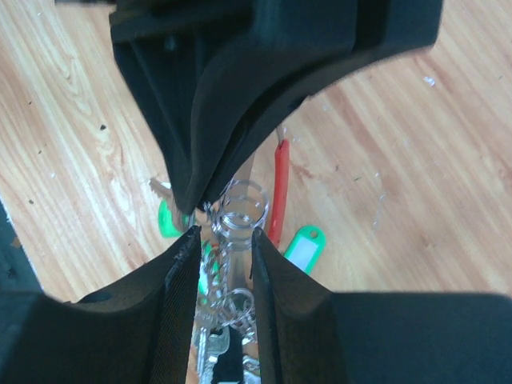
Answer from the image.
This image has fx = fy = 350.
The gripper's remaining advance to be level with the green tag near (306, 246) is 5.3 cm.
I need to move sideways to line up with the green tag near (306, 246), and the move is 5.6 cm to the right.
